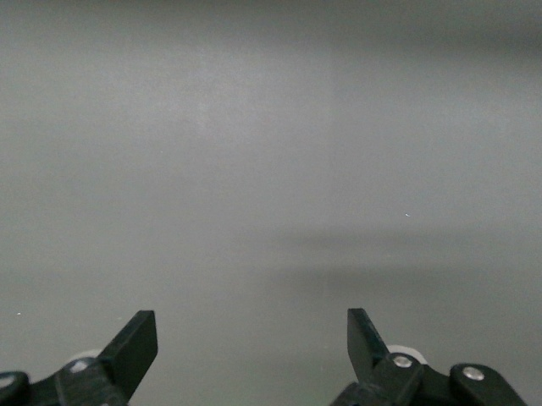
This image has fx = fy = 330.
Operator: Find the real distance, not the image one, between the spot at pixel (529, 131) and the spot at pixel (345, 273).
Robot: 15.2 inches
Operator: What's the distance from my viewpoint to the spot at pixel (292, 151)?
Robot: 21.7 inches
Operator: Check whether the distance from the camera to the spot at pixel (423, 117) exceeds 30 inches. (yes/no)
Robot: no
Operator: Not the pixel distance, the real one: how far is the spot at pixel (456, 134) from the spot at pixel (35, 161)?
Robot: 28.2 inches
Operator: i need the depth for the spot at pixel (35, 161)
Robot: 22.0 inches
